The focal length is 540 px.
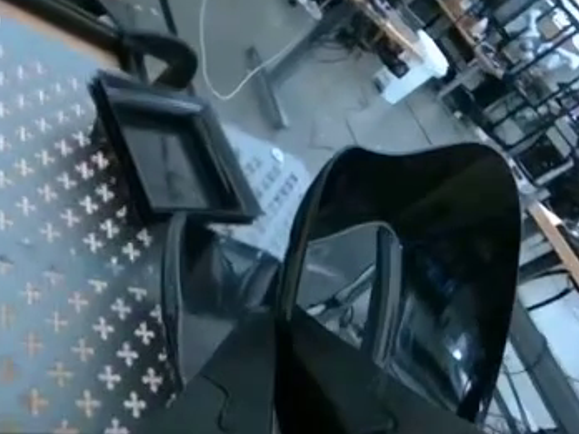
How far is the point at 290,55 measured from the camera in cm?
288.3

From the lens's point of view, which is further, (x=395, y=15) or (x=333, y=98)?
(x=333, y=98)

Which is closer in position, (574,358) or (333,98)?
(574,358)

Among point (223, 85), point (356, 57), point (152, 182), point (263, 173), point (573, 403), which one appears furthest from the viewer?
point (356, 57)

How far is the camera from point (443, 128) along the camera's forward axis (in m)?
5.392

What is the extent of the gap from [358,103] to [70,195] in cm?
389.2

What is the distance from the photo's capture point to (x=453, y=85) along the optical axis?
5.146 m

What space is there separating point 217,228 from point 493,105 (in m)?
5.232

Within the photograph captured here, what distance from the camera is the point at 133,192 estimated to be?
0.189 meters

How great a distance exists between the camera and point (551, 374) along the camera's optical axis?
7.279ft

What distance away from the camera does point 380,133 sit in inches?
155.87

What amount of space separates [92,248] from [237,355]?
0.378 ft

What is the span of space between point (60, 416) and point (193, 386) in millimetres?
89

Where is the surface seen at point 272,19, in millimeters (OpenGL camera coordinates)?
(-128, 1315, -3647)

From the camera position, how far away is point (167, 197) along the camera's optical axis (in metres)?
0.199

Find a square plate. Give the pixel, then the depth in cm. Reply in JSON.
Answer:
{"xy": [167, 163], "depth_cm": 21.0}

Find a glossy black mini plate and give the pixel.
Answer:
(430, 266)

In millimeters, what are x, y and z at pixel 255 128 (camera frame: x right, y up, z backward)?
(-170, 419, -2598)

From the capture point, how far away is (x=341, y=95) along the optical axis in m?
3.822
